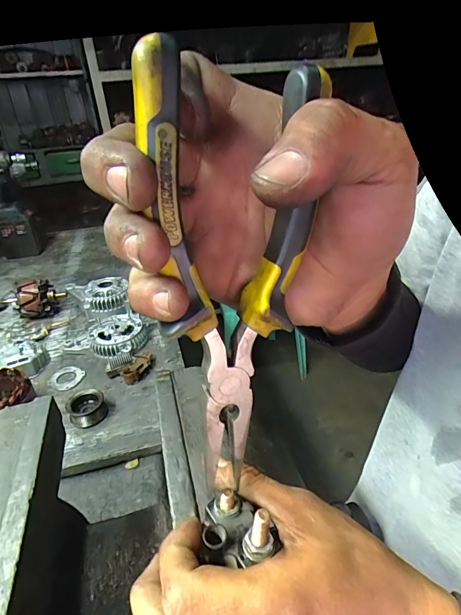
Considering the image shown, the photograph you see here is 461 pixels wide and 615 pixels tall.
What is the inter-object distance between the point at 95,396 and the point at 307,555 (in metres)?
0.54

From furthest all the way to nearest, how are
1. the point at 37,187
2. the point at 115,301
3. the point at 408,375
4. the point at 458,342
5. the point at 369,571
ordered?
the point at 37,187, the point at 115,301, the point at 408,375, the point at 458,342, the point at 369,571

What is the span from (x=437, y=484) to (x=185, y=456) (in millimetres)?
181

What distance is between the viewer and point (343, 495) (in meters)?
1.52

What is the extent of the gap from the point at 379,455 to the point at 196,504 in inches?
8.64

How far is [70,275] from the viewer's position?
1.18m

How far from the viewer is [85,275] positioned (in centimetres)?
116.5

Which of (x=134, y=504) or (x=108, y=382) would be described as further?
(x=108, y=382)

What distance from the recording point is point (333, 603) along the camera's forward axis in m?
0.17

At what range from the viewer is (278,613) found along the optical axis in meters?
0.16

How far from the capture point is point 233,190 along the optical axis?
161 mm

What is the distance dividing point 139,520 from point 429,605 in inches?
9.85

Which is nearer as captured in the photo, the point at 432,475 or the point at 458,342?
the point at 458,342

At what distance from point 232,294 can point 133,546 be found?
0.922 feet

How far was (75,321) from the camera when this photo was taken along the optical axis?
0.92 metres

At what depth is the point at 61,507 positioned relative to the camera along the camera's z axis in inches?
14.07

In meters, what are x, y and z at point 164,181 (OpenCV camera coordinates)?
(-0.022, -0.042, 0.124)

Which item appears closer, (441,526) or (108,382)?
(441,526)

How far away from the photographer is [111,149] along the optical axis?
11.5cm

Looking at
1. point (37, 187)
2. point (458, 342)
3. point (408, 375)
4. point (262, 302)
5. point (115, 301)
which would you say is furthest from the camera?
point (37, 187)

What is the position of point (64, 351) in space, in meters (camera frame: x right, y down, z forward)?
(-0.355, 0.094, 0.801)

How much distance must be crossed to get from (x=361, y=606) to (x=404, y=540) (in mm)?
170

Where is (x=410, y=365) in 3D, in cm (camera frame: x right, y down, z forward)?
(14.8, 4.8, 30.8)
